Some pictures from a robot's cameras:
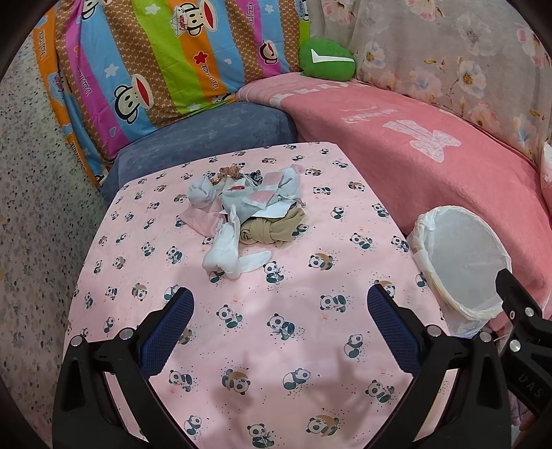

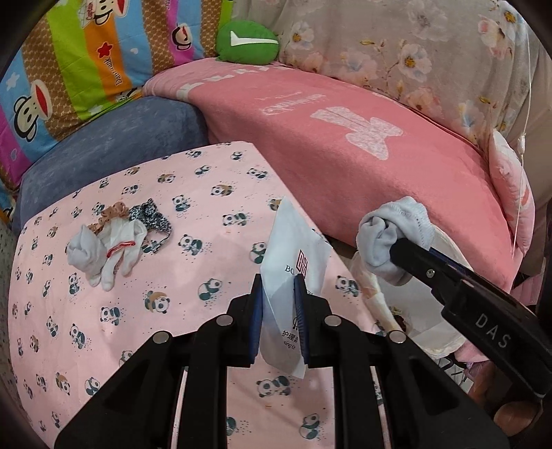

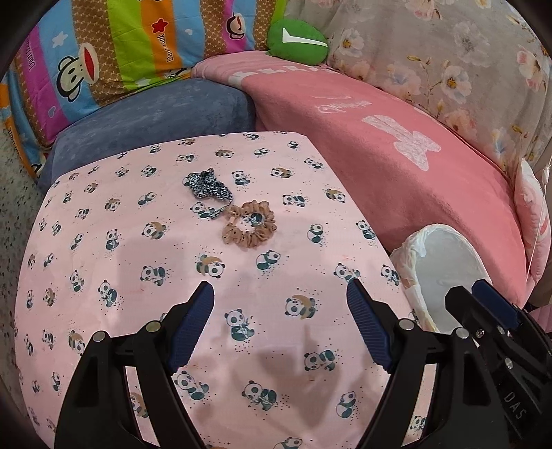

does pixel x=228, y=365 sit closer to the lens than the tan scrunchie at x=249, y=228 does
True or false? true
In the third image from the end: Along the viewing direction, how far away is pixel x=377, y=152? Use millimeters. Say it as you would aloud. five hundred six millimetres
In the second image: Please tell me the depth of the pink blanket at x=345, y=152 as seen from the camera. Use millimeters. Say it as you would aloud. three hundred ninety-nine millimetres
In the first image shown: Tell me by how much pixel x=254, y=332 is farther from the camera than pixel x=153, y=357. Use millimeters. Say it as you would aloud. one hundred seventy-eight millimetres
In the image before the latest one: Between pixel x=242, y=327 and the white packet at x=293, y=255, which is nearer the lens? pixel x=242, y=327
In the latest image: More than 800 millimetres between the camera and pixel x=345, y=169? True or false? false
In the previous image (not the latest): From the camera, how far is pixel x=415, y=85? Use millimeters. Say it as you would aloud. six hundred thirty-one millimetres
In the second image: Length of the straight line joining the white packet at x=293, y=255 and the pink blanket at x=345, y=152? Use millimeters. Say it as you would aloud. three hundred thirty-nine millimetres
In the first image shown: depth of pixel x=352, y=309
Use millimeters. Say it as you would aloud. two hundred fifty millimetres
